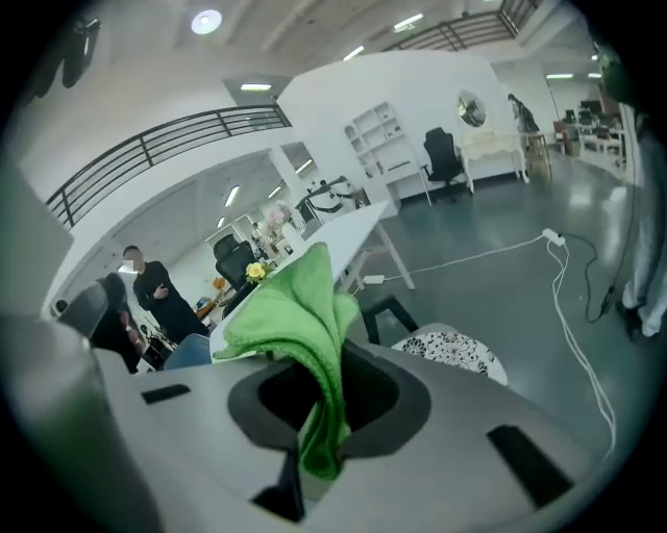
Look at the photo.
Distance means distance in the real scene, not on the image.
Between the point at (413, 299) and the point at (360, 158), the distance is 278.1cm.
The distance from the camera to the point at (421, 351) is 40.9cm.
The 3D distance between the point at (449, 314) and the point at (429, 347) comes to 63.2cm.
